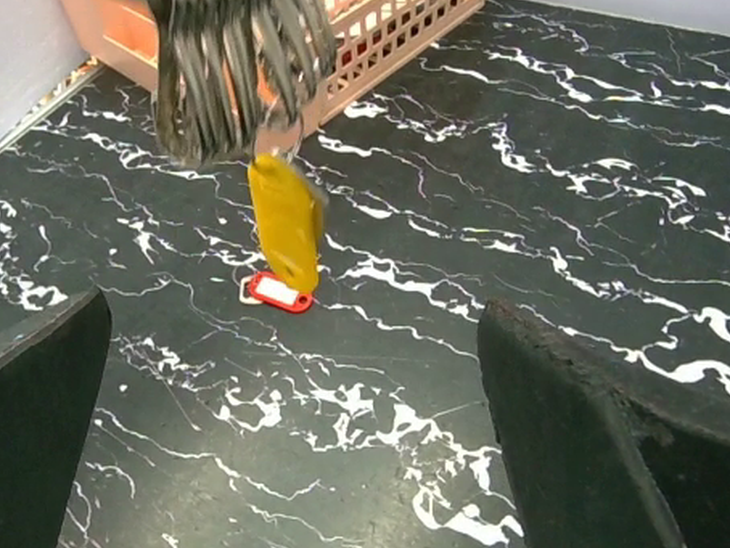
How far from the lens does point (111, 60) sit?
24.91 inches

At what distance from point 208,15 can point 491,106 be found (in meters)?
0.49

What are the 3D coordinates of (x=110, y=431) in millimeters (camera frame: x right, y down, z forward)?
(-162, 100, 391)

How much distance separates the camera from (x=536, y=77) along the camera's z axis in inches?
23.25

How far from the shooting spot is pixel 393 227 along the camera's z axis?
19.14 inches

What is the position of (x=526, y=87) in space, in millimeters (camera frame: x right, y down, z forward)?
(147, -171, 583)

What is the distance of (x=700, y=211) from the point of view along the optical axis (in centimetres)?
48.3

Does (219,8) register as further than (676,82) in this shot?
No

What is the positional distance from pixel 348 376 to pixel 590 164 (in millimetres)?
267

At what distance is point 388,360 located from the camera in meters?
0.42

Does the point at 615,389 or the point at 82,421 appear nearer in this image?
the point at 615,389

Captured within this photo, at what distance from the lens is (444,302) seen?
44.2 centimetres

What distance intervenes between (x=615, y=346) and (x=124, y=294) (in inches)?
13.36

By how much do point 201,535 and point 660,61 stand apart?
1.817 ft

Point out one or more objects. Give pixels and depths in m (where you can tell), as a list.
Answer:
- red-headed key (280, 293)
- worktop (598, 166): 0.516 m
- yellow-headed key (285, 230)

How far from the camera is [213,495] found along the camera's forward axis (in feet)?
1.20

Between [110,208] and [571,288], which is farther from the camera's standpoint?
[110,208]

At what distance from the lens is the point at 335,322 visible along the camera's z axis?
0.43 metres
